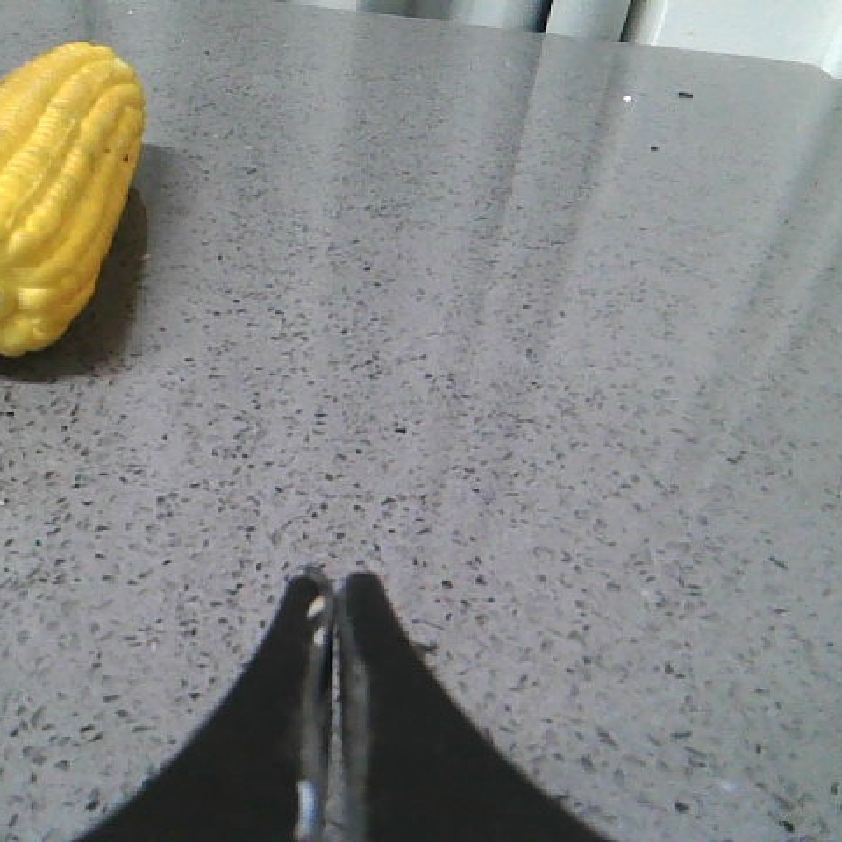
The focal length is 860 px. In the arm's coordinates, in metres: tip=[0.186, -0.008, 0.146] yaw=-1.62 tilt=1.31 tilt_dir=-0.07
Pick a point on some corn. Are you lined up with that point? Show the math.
Corn: at (14, 195)
Where the gripper would land, going straight down: (321, 793)
Error right in the image: about -0.072 m
Error up in the image: about 0.112 m
Image right, in the arm's axes = (cos(yaw), sin(yaw)) = (cos(-1.62), sin(-1.62)) = (-0.049, -0.999)
Image up, in the arm's axes = (-sin(yaw), cos(yaw)) = (0.999, -0.049)
Move = error right * image right + error up * image up = -0.072 * (-0.049, -0.999) + 0.112 * (0.999, -0.049) = (0.115, 0.066) m
New position = tip + move = (0.186, -0.008) + (0.115, 0.066) = (0.301, 0.058) m
Distance to move = sqrt(0.115^2 + 0.066^2) = 0.133 m
Lined up (within 0.02 m)? 0.133 >= 0.02, so no
